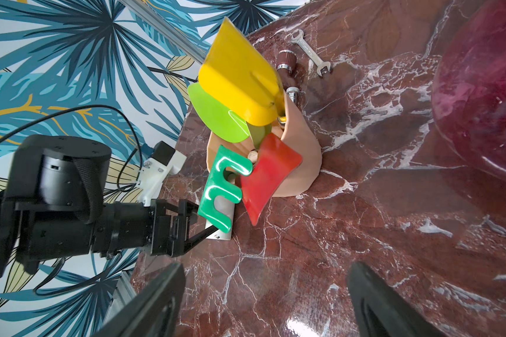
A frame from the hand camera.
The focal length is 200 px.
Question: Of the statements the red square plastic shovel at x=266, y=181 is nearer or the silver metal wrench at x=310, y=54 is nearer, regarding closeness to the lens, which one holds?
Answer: The red square plastic shovel is nearer.

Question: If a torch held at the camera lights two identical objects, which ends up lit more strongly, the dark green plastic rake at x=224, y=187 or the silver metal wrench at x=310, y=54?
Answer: The dark green plastic rake.

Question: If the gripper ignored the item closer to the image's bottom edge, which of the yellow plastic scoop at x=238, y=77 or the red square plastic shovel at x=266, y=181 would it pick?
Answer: The yellow plastic scoop.

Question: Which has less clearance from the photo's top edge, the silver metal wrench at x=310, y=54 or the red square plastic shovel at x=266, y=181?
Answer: The silver metal wrench.

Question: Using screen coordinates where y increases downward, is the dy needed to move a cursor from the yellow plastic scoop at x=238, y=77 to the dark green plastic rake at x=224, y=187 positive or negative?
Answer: Positive.

